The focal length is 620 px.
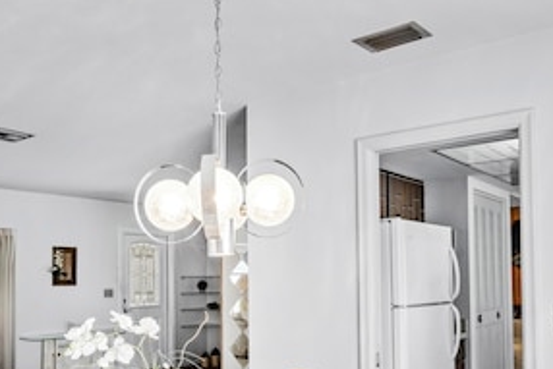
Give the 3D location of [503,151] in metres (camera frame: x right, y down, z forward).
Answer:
(1.65, -0.22, 4.66)

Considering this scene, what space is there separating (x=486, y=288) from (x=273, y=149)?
2352mm

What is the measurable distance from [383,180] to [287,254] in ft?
3.91

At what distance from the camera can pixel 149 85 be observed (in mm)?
3675

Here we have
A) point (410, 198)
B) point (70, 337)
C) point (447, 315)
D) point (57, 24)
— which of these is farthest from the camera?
point (410, 198)

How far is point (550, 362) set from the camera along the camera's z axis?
2.65m

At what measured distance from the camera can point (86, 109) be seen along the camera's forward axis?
13.5 feet

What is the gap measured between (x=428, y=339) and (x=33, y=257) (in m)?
5.26

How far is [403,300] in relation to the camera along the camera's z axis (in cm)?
343

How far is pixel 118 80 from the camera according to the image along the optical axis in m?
3.57

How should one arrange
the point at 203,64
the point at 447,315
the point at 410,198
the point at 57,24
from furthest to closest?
the point at 410,198, the point at 447,315, the point at 203,64, the point at 57,24

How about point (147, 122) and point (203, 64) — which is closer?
point (203, 64)

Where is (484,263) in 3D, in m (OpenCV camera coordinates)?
(1.65, 0.65, 4.96)

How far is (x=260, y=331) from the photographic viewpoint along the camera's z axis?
3579 mm

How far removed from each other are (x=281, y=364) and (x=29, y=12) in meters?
2.20

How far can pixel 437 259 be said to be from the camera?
3937 mm

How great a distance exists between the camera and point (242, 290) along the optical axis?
4.59 metres

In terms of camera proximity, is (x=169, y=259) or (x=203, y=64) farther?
(x=169, y=259)

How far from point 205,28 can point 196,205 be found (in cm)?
111

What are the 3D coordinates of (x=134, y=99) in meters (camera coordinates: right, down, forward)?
(-0.89, -0.52, 3.93)

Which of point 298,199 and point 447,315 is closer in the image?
point 298,199

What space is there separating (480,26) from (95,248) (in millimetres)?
6237

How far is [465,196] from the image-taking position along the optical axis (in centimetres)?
492
